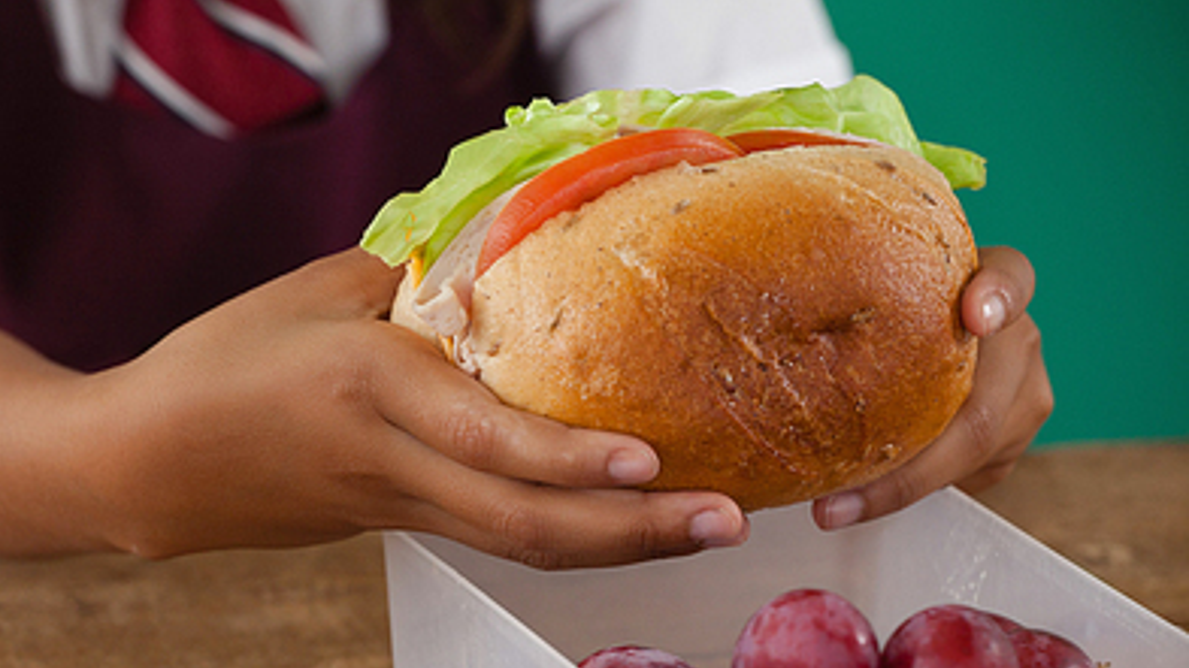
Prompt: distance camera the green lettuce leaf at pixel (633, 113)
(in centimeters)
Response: approx. 46.9 cm

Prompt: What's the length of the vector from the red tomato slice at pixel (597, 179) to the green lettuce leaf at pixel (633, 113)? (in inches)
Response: approx. 1.4 in

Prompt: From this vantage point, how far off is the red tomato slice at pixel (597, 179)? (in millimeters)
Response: approx. 441 mm

